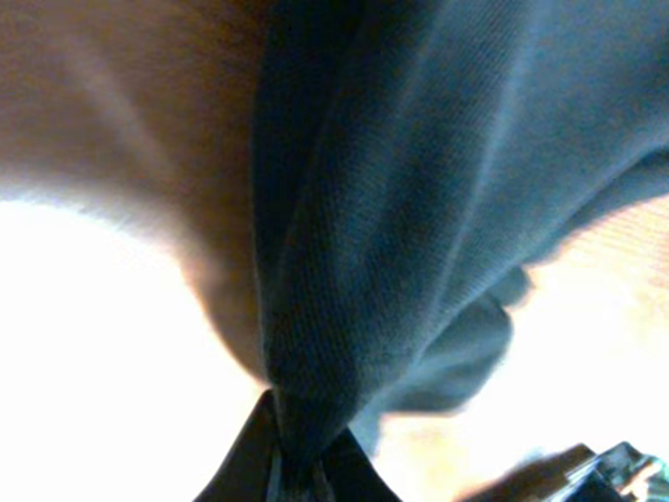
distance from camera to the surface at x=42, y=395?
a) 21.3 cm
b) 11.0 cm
b
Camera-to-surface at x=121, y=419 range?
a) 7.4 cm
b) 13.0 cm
b
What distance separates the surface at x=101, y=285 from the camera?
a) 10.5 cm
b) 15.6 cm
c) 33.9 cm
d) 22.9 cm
a
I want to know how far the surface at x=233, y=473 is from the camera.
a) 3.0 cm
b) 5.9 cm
b
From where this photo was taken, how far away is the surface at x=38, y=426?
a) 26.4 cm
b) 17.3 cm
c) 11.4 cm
c
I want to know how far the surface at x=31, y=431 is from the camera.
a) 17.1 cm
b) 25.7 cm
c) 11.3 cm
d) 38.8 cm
c
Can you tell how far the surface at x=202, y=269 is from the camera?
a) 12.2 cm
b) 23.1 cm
a
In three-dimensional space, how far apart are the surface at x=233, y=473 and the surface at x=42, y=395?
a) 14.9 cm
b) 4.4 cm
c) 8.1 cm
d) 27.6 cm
c
